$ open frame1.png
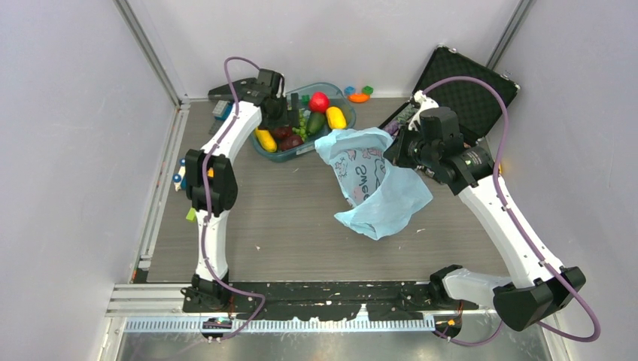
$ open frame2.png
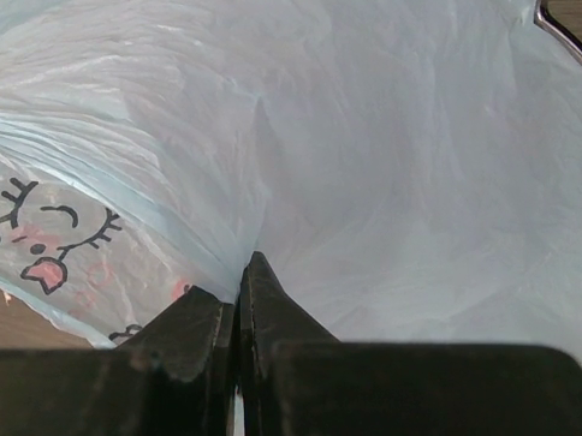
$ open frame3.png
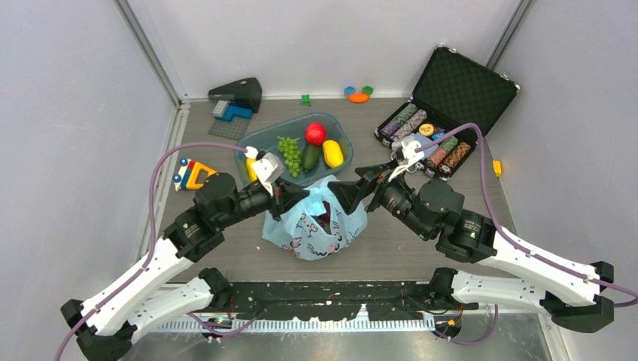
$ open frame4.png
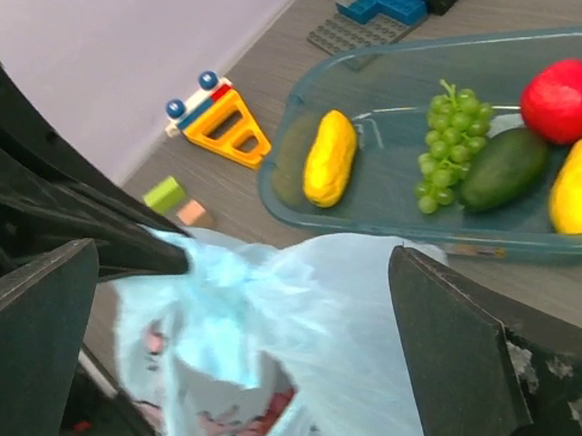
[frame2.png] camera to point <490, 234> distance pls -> 0.296 metres.
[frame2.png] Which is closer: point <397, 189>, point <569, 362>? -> Point <569, 362>.
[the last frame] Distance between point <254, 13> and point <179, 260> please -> 0.804 metres.
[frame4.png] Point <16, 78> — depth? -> 0.675 metres.
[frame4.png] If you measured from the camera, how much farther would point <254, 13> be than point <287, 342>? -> 0.723 metres.
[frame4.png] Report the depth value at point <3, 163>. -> 0.201 metres.
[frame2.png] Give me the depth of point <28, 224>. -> 0.153 metres.
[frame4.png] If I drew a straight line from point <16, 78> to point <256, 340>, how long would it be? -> 0.623 metres.
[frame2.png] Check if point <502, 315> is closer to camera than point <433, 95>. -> No.
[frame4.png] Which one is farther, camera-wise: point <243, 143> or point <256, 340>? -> Point <243, 143>.
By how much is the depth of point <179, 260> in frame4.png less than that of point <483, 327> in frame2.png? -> 0.074 metres.
